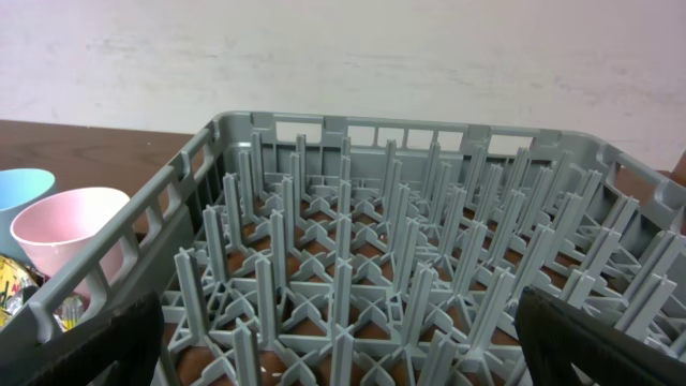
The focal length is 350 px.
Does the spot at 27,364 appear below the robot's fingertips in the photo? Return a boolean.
true
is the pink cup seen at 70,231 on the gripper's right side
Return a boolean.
false
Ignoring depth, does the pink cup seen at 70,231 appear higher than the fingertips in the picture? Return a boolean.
true
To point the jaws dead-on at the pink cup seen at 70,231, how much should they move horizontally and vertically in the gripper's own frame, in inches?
9.0 in to the left / 3.1 in down
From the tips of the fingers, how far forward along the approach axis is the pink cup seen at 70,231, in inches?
6.9 in
